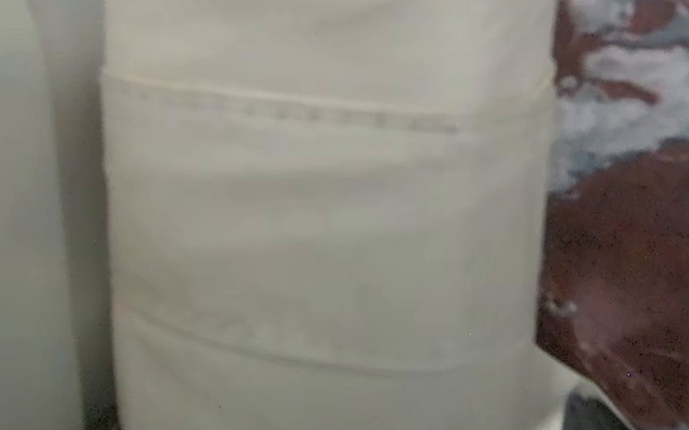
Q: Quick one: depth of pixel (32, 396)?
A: Pixel (32, 396) lies at roughly 0.082 m from the camera.
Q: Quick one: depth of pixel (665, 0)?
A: Pixel (665, 0) lies at roughly 0.076 m from the camera.
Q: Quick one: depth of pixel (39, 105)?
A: Pixel (39, 105) lies at roughly 0.074 m from the camera.
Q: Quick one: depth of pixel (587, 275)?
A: Pixel (587, 275) lies at roughly 0.095 m from the camera.
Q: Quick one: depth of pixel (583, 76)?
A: Pixel (583, 76) lies at roughly 0.084 m from the camera.
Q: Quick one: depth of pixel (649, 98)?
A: Pixel (649, 98) lies at roughly 0.081 m from the camera.
